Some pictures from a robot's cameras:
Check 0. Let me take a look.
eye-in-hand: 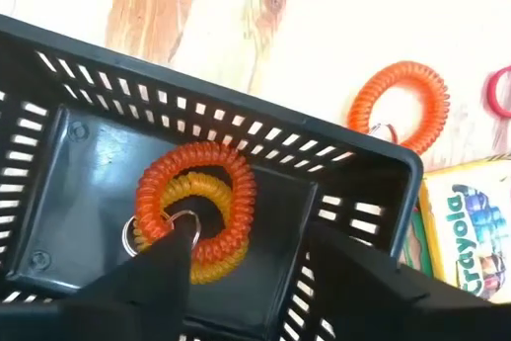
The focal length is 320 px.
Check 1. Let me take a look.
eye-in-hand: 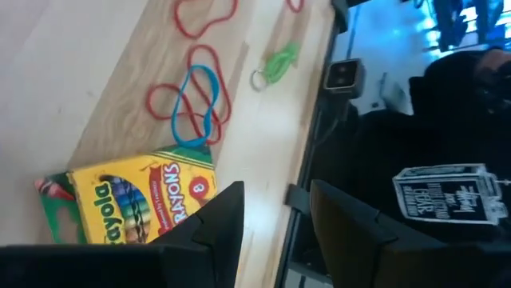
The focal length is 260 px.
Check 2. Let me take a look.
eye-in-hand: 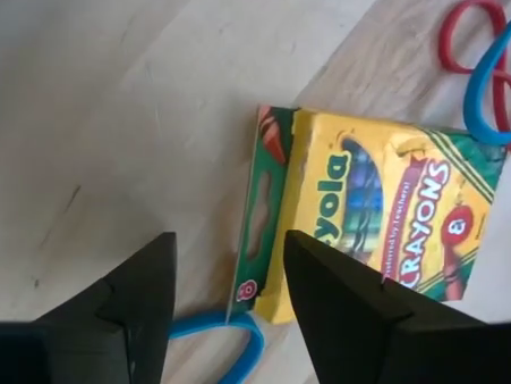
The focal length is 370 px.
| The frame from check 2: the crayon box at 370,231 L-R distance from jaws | right by 4.7 cm |
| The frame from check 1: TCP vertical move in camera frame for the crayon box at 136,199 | down |
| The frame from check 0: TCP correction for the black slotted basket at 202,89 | left by 1.7 cm; up by 4.8 cm |
